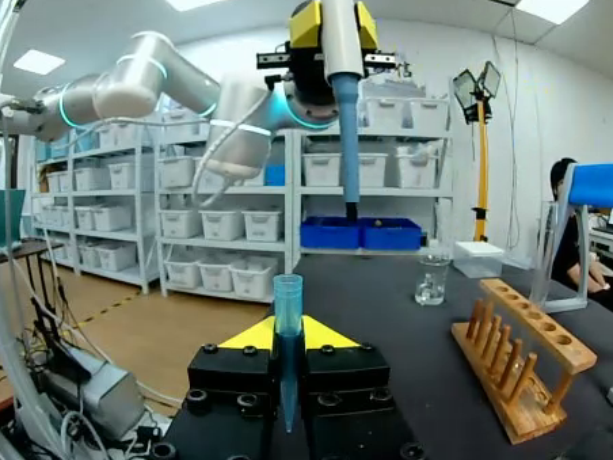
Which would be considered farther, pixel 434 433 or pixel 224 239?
pixel 224 239

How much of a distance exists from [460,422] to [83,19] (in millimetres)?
3458

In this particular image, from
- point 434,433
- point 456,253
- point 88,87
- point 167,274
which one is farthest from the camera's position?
point 167,274

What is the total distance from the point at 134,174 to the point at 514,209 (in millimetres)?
3530

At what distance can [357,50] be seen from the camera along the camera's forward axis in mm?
154

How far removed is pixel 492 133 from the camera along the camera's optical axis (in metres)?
2.118

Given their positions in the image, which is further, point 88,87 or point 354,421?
point 88,87

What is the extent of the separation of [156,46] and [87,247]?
2.913 metres

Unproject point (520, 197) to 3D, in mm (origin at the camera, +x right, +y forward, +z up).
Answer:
(2027, 2141, 274)

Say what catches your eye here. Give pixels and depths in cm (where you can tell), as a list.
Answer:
- glass beaker [433, 276]
- pipette [335, 21]: 14.7 cm
- rack [525, 353]

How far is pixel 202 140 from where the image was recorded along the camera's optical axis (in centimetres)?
208.6

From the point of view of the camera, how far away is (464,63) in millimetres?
2099

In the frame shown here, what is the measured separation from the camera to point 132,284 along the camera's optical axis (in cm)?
246.5

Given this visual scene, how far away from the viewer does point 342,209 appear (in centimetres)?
250.5

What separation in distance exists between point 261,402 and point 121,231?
3.005m

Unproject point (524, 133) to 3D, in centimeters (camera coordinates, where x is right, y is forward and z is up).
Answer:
(212.8, 206.0, 88.6)

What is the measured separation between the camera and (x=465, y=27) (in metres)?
2.013

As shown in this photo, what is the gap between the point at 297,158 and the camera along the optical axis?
196.0 centimetres
